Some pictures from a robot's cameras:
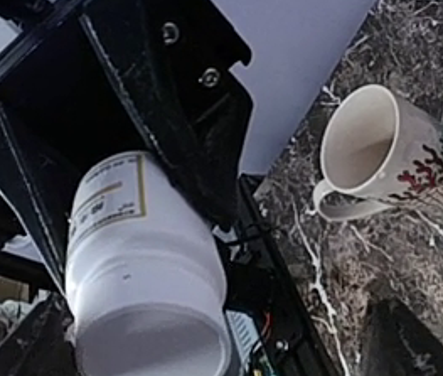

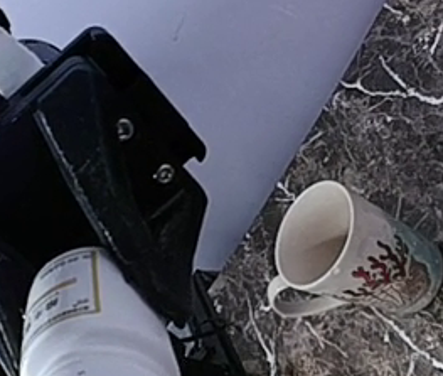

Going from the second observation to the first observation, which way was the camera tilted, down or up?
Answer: down
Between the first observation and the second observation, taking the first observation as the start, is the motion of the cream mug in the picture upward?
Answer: no
